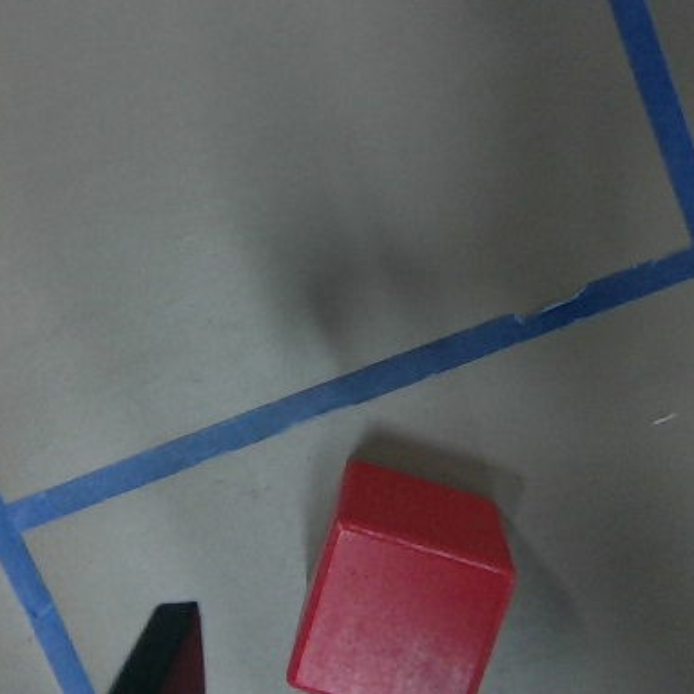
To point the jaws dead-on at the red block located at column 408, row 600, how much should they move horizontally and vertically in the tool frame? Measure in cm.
Shift 0.7 centimeters to the left and 2.3 centimeters down.
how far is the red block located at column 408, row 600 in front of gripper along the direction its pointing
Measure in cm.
Still 5.6 centimeters.
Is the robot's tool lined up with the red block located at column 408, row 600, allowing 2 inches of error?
Yes
